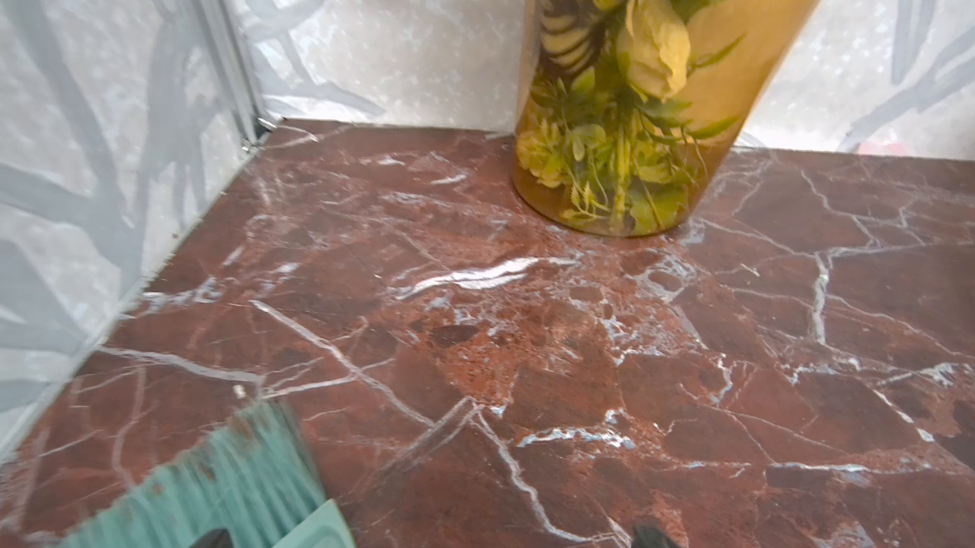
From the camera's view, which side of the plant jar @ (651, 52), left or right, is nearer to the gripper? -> Left.
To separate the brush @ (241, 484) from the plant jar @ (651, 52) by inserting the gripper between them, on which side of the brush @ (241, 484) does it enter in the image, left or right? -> Right.
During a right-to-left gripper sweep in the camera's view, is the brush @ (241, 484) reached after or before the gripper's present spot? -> After.
